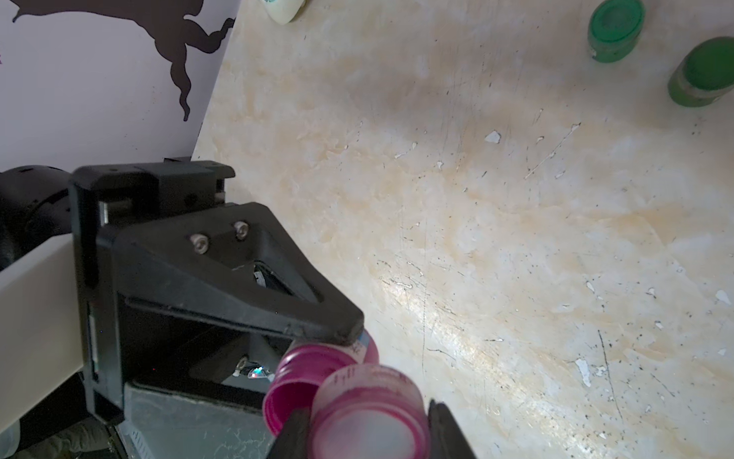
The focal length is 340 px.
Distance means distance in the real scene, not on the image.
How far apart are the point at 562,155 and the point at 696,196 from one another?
9.2 cm

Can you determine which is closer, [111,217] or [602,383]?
[111,217]

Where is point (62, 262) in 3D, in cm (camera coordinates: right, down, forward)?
(-10.6, 1.1, 11.7)

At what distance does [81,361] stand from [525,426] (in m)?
0.329

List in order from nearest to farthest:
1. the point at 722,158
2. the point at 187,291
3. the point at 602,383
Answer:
the point at 187,291
the point at 722,158
the point at 602,383

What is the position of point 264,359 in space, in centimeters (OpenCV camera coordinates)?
(-4.7, 5.6, 15.5)

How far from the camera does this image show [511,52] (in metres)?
0.316

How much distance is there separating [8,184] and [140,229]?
0.095 m

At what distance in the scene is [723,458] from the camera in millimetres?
239

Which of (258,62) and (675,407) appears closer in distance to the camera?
(675,407)

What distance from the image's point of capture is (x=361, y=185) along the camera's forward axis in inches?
15.71

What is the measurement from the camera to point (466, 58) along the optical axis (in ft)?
1.108

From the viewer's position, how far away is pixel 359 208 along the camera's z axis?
40.0cm

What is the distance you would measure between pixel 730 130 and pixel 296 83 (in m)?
0.428

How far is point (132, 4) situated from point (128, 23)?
2.5 cm

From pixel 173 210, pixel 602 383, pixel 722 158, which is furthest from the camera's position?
pixel 602 383

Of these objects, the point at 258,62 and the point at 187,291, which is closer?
the point at 187,291

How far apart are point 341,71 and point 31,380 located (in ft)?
1.281

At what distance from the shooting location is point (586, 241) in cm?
28.3

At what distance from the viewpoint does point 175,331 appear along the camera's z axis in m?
0.138

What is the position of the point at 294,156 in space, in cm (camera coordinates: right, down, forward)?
(-9.8, -9.2, 45.6)

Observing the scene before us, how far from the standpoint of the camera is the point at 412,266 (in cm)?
36.3

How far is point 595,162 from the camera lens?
0.281m
